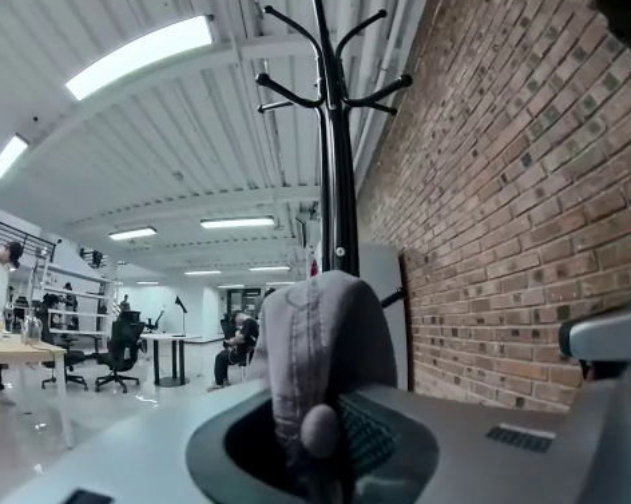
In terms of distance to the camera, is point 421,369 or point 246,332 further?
point 246,332

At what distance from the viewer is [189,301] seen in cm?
321.8

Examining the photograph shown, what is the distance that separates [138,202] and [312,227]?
3.114 meters

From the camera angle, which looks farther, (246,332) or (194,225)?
(194,225)

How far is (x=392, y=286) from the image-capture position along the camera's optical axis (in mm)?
1232

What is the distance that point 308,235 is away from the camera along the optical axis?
12.224 ft

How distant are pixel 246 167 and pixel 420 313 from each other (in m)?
2.662

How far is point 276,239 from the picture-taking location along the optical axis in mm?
3819

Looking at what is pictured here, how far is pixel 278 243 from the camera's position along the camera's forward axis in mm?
3812

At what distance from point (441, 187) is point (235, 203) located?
285.8cm

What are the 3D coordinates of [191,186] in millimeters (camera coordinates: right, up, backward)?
(-1852, 1043, -2750)

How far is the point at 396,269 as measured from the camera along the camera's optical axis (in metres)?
1.284

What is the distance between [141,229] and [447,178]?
4230mm

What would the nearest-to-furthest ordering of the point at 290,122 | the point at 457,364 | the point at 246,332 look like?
the point at 457,364, the point at 290,122, the point at 246,332

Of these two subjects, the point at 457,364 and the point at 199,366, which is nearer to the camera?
the point at 457,364

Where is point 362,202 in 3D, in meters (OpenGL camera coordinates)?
(0.560, 0.592, -2.371)

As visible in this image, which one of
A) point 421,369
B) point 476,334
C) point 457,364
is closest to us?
point 476,334

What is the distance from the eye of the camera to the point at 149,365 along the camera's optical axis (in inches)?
99.83

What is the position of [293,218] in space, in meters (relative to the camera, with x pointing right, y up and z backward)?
(-0.416, 0.643, -3.841)

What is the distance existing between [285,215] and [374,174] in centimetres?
218.4

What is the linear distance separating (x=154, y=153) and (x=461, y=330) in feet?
10.796

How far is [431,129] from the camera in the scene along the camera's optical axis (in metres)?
0.971

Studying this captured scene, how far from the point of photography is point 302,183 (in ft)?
10.265
